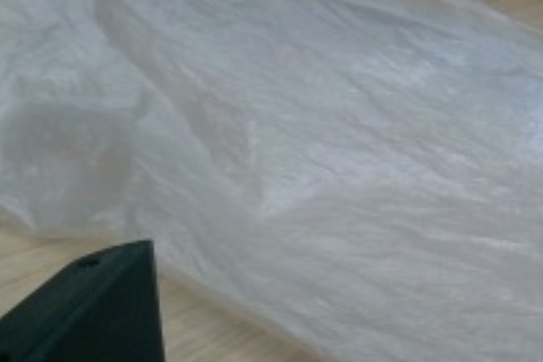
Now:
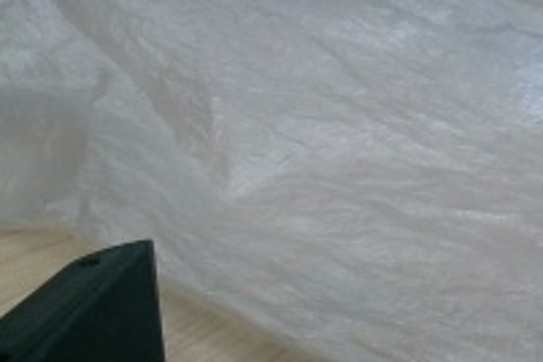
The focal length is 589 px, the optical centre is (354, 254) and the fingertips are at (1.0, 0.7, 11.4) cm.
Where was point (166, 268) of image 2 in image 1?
[207, 279]
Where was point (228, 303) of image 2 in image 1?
[264, 314]
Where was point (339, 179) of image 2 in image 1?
[365, 204]
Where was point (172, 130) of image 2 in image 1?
[209, 151]
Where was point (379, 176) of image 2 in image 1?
[402, 203]
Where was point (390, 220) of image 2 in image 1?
[413, 243]
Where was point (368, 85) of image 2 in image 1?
[392, 118]
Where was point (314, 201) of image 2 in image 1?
[342, 223]
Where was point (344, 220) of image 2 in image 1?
[371, 241]
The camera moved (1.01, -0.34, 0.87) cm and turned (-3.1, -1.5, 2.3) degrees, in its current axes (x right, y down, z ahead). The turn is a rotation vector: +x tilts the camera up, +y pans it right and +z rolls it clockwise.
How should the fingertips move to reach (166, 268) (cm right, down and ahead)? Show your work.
In image 1: (207, 279)
Lens distortion: small
With the camera's turn undone = (207, 279) rotated by (3.1, 1.5, -2.3) degrees = (224, 253)
Disparity in x = 224 - 166 = 58 px
Pixels from centre = 224 - 354 = -130 px
Depth = (focal length × move right - pixels from centre × move ahead) / disparity = (589 × 1.01 - (-130) × 0.87) / 58 = (594.89 - (-113.1)) / 58 = 707.99 / 58 = 12.2 cm
Right of the camera = (x - centre x) × depth / focal length = (166 - 354) × 12.2 / 589 = -3.9 cm
Down from the camera = (y - centre y) × depth / focal length = (268 - 254) × 12.2 / 589 = 0.3 cm
Offset = (right, down, depth) - fingertips = (-3.9, 0.3, 12.2) - (1.0, 0.7, 11.4) = (-4.9, -0.4, 0.8) cm
Would closing now pinch that exact spot? maybe
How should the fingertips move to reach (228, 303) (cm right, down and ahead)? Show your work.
In image 1: (264, 314)
Lens distortion: small
With the camera's turn undone = (264, 314) rotated by (3.1, 1.5, -2.3) degrees = (282, 285)
Disparity in x = 282 - 228 = 54 px
Pixels from centre = 282 - 354 = -72 px
Depth = (focal length × move right - pixels from centre × move ahead) / disparity = (589 × 1.01 - (-72) × 0.87) / 54 = (594.89 - (-62.64)) / 54 = 657.53 / 54 = 12.2 cm
Right of the camera = (x - centre x) × depth / focal length = (228 - 354) × 12.2 / 589 = -2.6 cm
Down from the camera = (y - centre y) × depth / focal length = (303 - 254) × 12.2 / 589 = 1.0 cm
Offset = (right, down, depth) - fingertips = (-2.6, 1.0, 12.2) - (1.0, 0.7, 11.4) = (-3.6, 0.3, 0.8) cm
Would closing now pinch that exact spot? maybe
